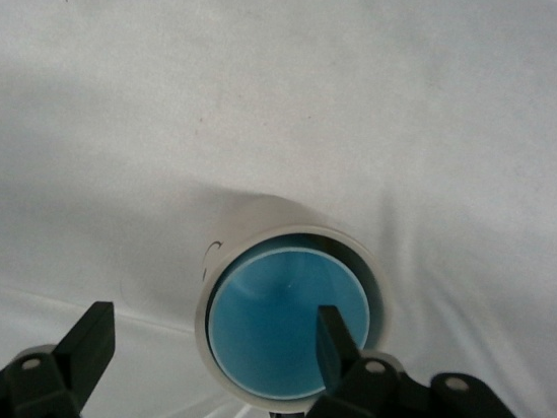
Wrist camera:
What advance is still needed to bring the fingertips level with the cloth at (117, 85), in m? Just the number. 0.085
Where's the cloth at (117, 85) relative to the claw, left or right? left
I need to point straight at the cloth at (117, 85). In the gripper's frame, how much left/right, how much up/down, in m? left: 0.065, then up: 0.112
